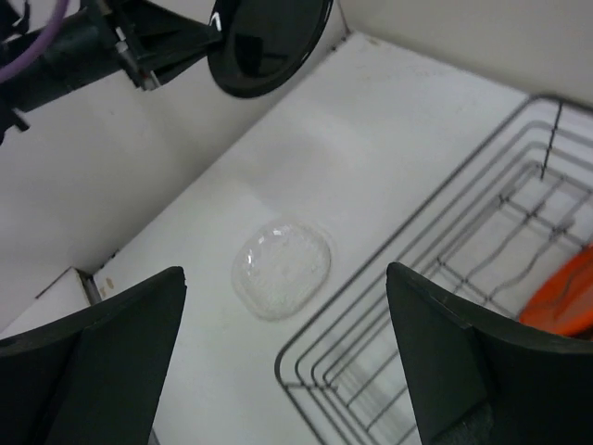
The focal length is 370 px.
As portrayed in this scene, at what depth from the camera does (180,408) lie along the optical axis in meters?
0.491

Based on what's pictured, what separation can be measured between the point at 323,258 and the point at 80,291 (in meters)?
0.464

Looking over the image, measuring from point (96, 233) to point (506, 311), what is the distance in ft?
2.216

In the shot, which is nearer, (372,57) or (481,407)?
(481,407)

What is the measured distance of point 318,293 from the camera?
1.609 ft

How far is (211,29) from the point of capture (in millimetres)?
357

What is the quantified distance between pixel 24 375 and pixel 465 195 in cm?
49.5

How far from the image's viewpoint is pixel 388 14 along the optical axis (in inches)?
24.13

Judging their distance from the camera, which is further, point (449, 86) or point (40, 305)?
point (40, 305)

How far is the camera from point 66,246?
26.14 inches

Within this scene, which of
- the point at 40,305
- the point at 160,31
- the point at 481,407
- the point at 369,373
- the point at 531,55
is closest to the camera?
the point at 481,407

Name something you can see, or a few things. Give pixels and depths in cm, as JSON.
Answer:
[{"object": "orange plate", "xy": [567, 288], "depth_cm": 34.4}]

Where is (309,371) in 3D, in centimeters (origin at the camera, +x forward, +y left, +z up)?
(44.8, -1.4, -17.9)

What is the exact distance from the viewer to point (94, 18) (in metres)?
0.314

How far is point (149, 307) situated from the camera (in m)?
0.113

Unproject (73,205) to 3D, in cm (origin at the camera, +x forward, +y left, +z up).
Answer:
(62.9, 38.9, 3.4)

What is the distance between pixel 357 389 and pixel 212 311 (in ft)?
0.785

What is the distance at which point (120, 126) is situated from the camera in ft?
1.964
